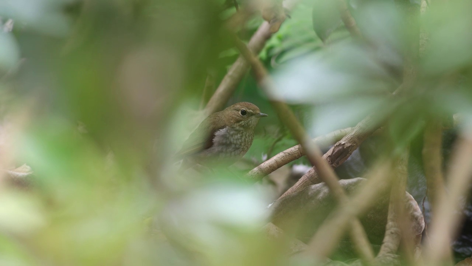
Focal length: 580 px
Judging by the image, how wide do you think the brown bird at [221, 137] is? Tell me briefly. Roughly 41 mm.
Guess how far the brown bird at [221, 137] is from the lens. Tell me briefly. Estimated at 468 mm.
